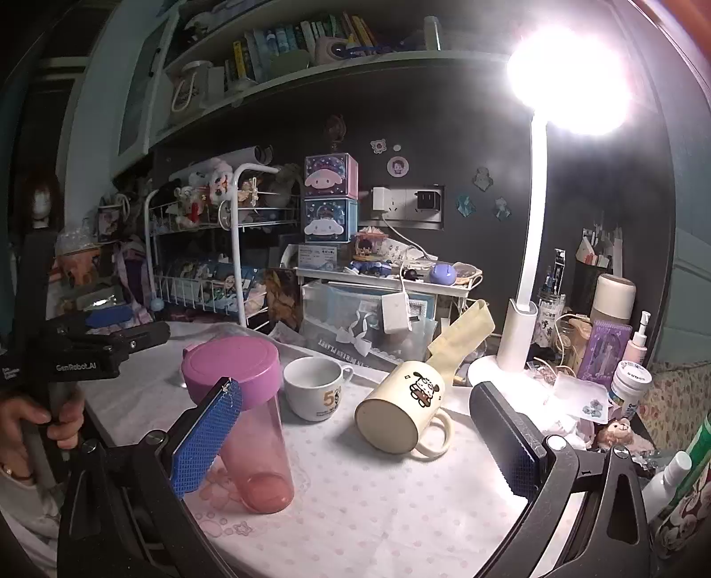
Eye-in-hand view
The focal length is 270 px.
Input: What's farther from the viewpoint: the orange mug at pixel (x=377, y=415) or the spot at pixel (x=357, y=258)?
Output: not in the image
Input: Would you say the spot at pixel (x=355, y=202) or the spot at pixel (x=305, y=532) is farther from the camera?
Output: spot at pixel (x=355, y=202)
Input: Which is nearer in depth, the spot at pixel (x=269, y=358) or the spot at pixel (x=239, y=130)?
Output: spot at pixel (x=269, y=358)
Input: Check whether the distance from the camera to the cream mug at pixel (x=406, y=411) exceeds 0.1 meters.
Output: yep
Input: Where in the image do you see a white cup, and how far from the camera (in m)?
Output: (x=313, y=392), 0.31 meters
